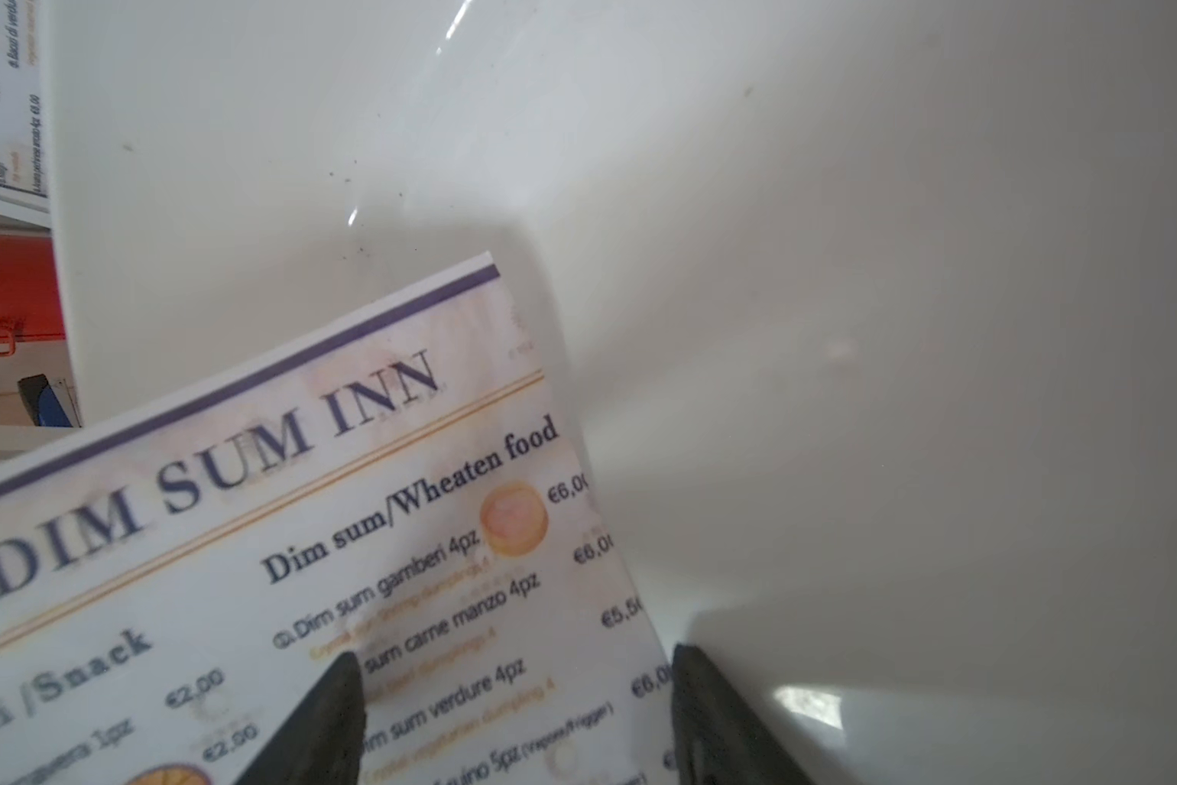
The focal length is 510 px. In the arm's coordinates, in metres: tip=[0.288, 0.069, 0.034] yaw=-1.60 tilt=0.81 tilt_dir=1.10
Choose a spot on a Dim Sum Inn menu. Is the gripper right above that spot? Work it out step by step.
Dim Sum Inn menu: at (81, 626)
Going straight down, the gripper lands at: (554, 660)
Offset right in the picture ≈ -0.061 m
Offset up in the picture ≈ 0.008 m
Picture right, in the arm's axes = (cos(yaw), sin(yaw)) = (cos(-1.60), sin(-1.60)) = (-0.029, -1.000)
Picture up, in the arm's axes = (-sin(yaw), cos(yaw)) = (1.000, -0.029)
Move = offset right · picture right + offset up · picture up = -0.061 · (-0.029, -1.000) + 0.008 · (1.000, -0.029) = (0.010, 0.061) m
Goal = tip + move = (0.288, 0.069) + (0.010, 0.061) = (0.298, 0.130) m
Distance to move = √(0.010² + 0.061²) = 0.062 m
Lined up (within 0.02 m)? 0.062 ≥ 0.02, so no
